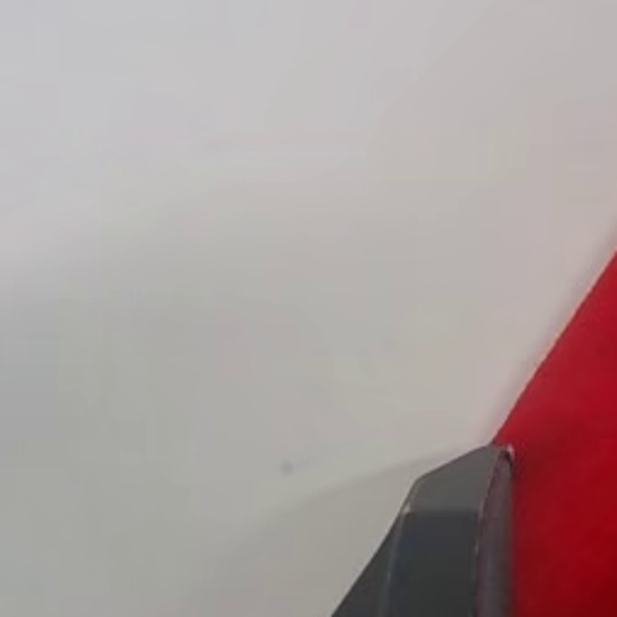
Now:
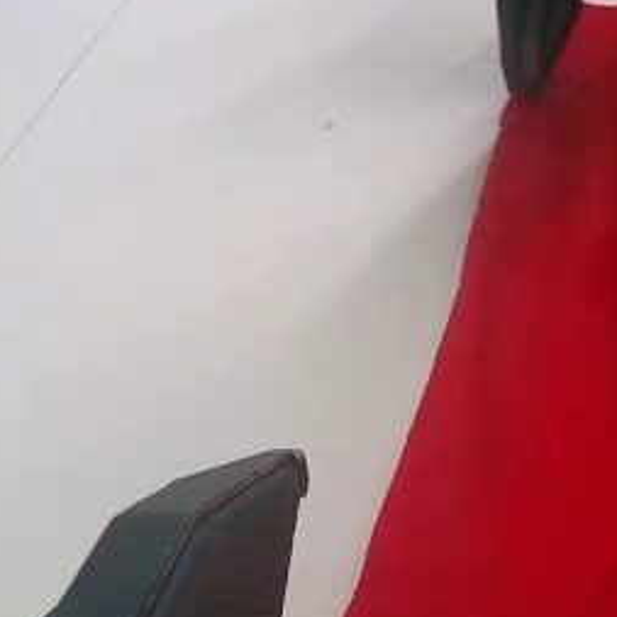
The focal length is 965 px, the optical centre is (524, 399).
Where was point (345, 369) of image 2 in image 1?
out of view
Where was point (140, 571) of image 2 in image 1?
on the gripper
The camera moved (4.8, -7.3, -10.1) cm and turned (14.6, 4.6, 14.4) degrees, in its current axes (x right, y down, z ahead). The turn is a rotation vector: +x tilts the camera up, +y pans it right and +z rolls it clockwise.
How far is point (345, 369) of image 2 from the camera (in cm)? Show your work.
Match in image 1: out of view, so can't triangulate
Depth ≈ 31.7 cm
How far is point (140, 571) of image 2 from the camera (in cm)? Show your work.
Match in image 1: it moves with the camera, so can't triangulate
Depth ≈ 6.9 cm
